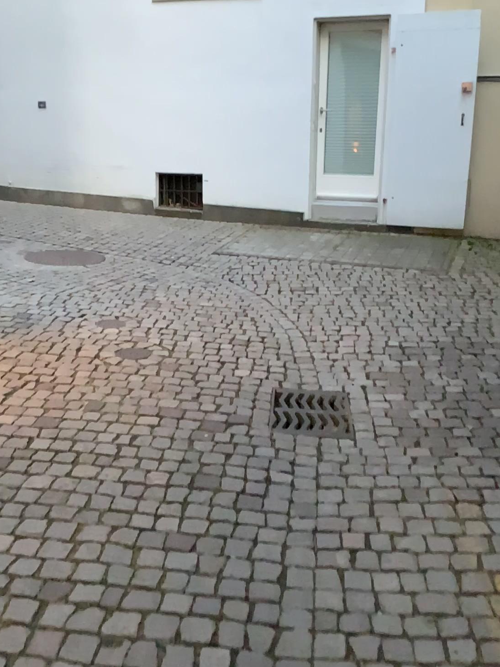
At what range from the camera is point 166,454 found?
306 cm

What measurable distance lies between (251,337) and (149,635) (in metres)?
2.68

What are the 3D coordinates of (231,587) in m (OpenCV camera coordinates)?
(-0.06, 0.76, 2.23)

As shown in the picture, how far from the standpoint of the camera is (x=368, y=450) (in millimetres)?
3160

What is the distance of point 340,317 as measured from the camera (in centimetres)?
497

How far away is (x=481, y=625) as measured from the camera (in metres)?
2.07

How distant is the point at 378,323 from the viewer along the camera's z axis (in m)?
4.84

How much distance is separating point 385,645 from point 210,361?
2.33m

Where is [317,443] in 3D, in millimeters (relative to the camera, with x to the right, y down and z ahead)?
(293, 481, 3226)

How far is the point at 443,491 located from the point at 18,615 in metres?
1.56

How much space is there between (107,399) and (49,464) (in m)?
0.70

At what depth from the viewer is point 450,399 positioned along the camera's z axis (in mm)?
3694

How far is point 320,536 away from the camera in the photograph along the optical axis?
252 cm

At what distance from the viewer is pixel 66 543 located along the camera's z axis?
2.40 m

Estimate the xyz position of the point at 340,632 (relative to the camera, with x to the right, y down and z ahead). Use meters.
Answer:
(0.25, 0.82, 2.06)

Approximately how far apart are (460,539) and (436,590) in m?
0.30

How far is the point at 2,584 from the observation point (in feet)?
7.14
